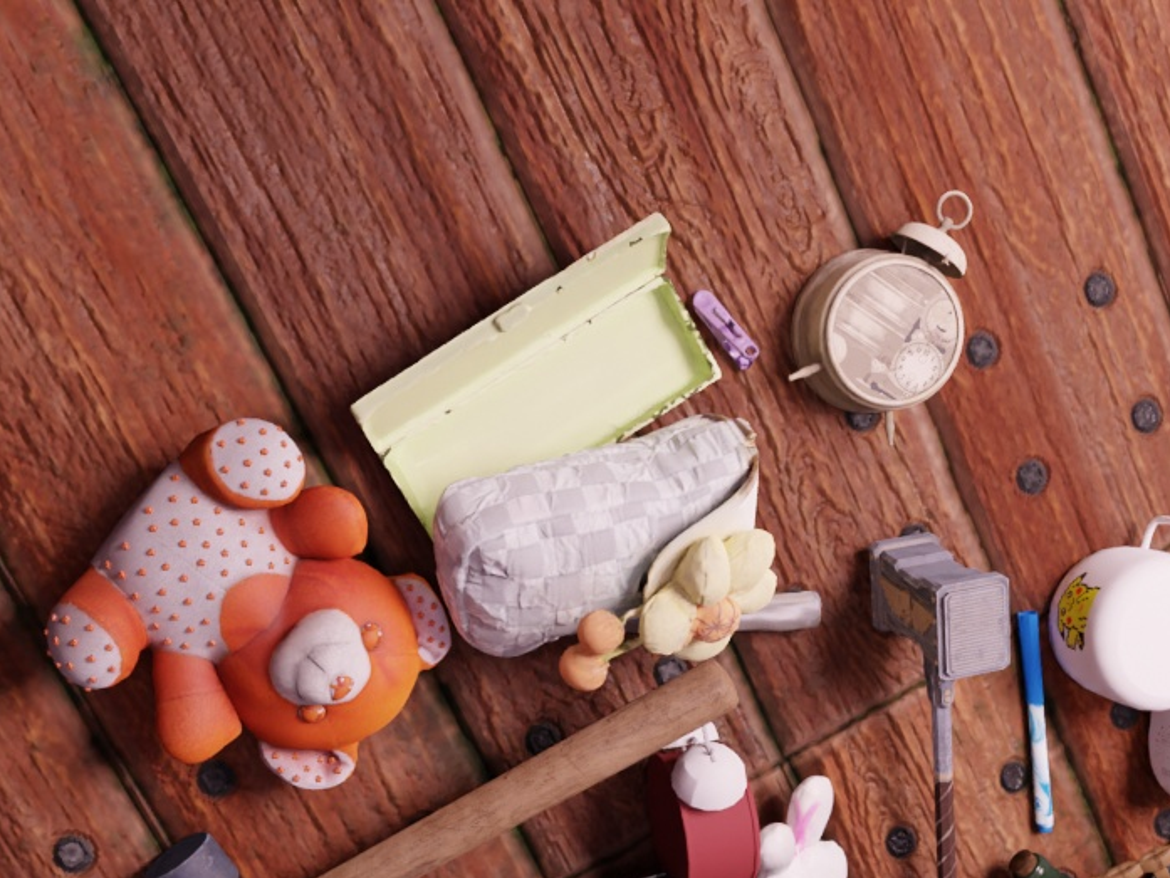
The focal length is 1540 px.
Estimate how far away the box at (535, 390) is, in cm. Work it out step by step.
Edges: (390, 477), (680, 297)
Actual size across the view ≈ 18.0 cm
Apparent size = √((680 − 390)² + (477 − 297)²) = 341 px
Depth = focal length × actual size / apparent size = 1540 × 18.0 / 341 = 81.3 cm
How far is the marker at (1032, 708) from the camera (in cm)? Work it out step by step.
Edges: (1027, 610), (1042, 833)
Actual size across the view ≈ 13.8 cm
Apparent size = √((1042 − 1027)² + (833 − 610)²) = 224 px
Depth = focal length × actual size / apparent size = 1540 × 13.8 / 224 = 94.9 cm
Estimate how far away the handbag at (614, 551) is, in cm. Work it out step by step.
Edges: (437, 583), (757, 492)
Actual size across the view ≈ 17.3 cm
Apparent size = √((757 − 437)² + (583 − 492)²) = 333 px
Depth = focal length × actual size / apparent size = 1540 × 17.3 / 333 = 80.0 cm
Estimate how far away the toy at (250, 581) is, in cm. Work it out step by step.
Edges: (124, 514), (385, 726)
Actual size across the view ≈ 17.1 cm
Apparent size = √((385 − 124)² + (726 − 514)²) = 336 px
Depth = focal length × actual size / apparent size = 1540 × 17.1 / 336 = 78.4 cm
